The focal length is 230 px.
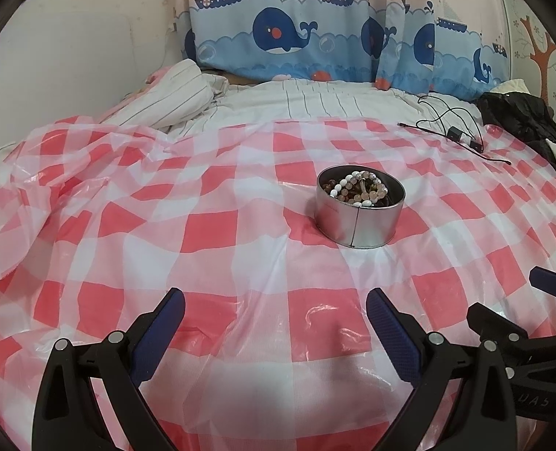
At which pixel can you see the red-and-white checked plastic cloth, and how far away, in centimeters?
(217,230), 21.5 centimeters

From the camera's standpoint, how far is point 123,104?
0.461 metres

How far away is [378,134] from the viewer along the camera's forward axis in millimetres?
430

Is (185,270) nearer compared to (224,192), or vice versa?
(185,270)

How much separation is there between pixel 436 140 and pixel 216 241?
522 millimetres

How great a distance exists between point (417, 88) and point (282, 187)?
86.0 centimetres

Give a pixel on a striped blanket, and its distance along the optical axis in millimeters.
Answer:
[188, 96], 560 millimeters

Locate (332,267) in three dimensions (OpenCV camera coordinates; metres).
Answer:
(0.047, 0.036, 0.187)

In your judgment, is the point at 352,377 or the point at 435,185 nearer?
the point at 352,377

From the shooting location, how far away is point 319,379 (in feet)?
0.385

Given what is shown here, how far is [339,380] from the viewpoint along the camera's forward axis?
0.115 metres

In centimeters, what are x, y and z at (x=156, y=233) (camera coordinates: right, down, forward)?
(-12.9, 0.9, 21.4)

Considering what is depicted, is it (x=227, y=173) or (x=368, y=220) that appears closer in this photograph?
(x=368, y=220)

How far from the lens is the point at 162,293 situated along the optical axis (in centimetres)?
15.7

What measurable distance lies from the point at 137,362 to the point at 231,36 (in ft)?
3.338

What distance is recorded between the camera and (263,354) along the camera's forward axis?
0.133 meters

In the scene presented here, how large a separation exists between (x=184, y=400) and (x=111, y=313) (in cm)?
10.2

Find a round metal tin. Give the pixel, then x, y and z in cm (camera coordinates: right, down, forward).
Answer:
[360, 223], at (7.6, -0.2, 19.9)

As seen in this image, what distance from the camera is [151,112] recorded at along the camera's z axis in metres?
0.466

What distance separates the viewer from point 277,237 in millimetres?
202
